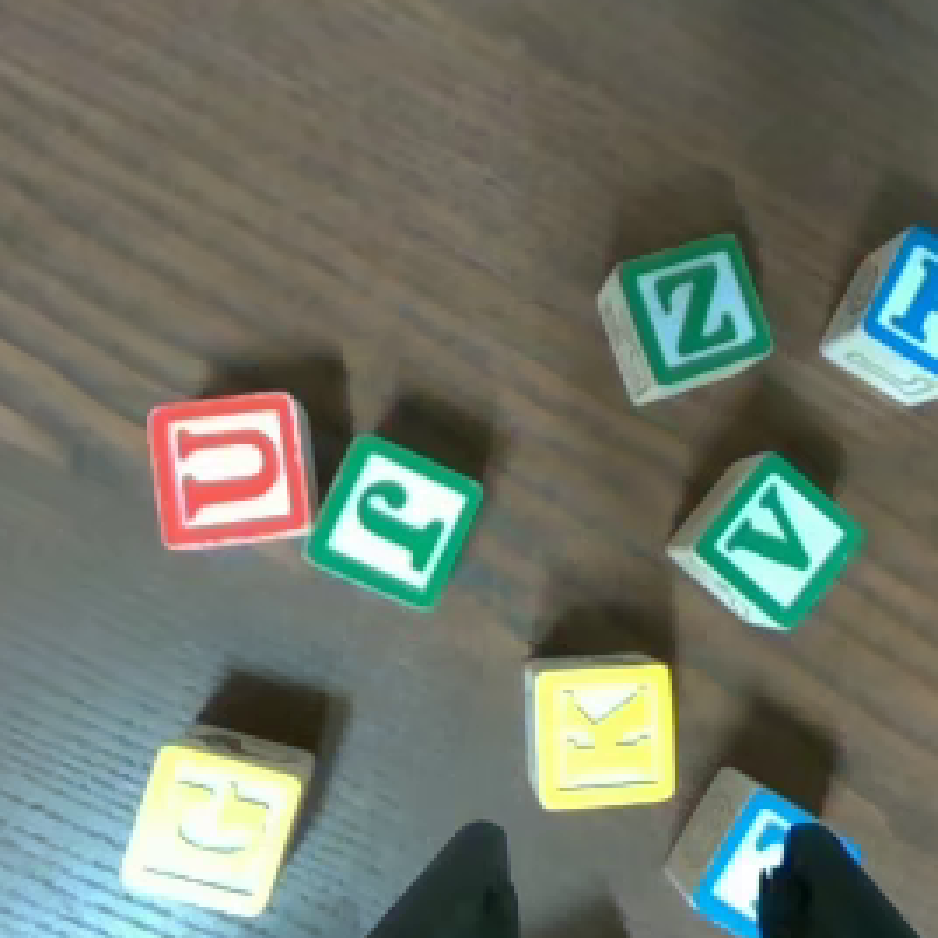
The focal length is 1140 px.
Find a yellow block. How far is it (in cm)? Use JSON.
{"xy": [603, 708], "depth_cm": 25.0}
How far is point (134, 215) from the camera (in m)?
0.27
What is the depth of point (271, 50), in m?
0.28
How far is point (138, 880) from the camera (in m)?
0.23
